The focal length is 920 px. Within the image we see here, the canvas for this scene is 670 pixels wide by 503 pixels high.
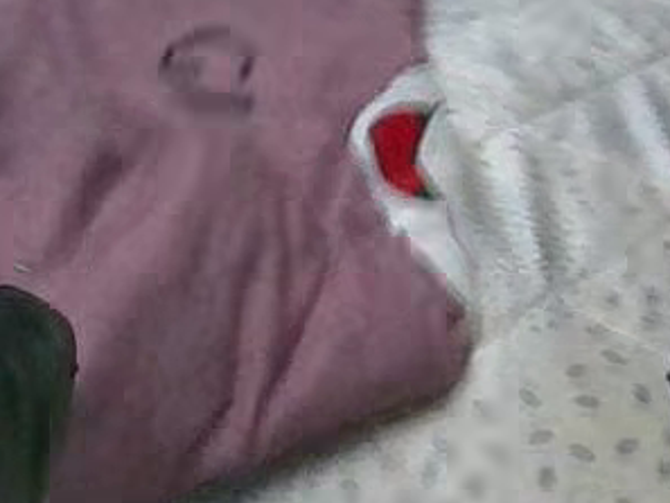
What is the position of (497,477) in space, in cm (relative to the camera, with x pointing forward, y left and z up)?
(27.0, -4.7, -6.6)

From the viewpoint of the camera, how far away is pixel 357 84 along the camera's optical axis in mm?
406

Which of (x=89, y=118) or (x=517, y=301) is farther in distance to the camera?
(x=517, y=301)

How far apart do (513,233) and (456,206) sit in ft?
0.10

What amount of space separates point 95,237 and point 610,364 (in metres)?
0.17

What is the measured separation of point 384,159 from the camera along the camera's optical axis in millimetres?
354

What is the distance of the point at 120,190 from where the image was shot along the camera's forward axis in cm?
25.3

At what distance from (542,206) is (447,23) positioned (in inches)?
7.45

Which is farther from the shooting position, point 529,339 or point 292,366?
point 529,339

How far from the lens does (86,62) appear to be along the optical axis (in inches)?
16.52

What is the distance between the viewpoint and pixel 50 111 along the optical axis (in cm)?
25.8

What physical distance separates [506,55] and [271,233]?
28.4 cm

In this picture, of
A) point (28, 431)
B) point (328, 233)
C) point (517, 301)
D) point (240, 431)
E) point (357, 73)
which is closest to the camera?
point (28, 431)

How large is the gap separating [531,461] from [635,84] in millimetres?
273

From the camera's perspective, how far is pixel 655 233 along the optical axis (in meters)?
0.38

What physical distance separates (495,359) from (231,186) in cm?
11.1

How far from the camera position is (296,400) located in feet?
0.85

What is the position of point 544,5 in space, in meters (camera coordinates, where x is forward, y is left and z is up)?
(0.567, -0.125, 0.146)

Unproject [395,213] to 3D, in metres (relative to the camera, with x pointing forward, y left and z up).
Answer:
(0.335, -0.021, 0.013)

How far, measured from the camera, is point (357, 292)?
280mm

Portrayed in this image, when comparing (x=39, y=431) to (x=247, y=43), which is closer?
(x=39, y=431)

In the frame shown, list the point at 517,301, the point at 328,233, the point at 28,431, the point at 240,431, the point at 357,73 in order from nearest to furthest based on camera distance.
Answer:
the point at 28,431 < the point at 240,431 < the point at 328,233 < the point at 517,301 < the point at 357,73

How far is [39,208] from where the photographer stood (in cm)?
24.3
